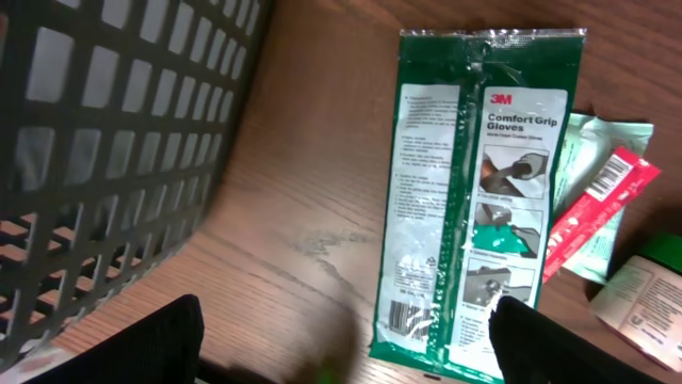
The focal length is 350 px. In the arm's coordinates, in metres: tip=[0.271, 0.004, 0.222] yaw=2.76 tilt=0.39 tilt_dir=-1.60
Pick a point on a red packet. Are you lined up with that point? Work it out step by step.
Red packet: pixel (597, 208)
Where the gripper would land: (376, 206)
Gap right in the picture ≈ 0.168 m
Gap up in the picture ≈ 0.009 m
Picture right, in the arm's axes = (cos(yaw), sin(yaw)) = (cos(2.76), sin(2.76)) = (-0.928, 0.372)
Picture up, in the arm's axes = (-sin(yaw), cos(yaw)) = (-0.372, -0.928)
Move = gap right × picture right + gap up × picture up = 0.168 × (-0.928, 0.372) + 0.009 × (-0.372, -0.928) = (-0.159, 0.054) m
Goal = tip + move = (0.271, 0.004) + (-0.159, 0.054) = (0.112, 0.058) m
Distance to move = √((-0.159)² + 0.054²) = 0.168 m
Lined up (within 0.02 m)? 0.168 ≥ 0.02, so no
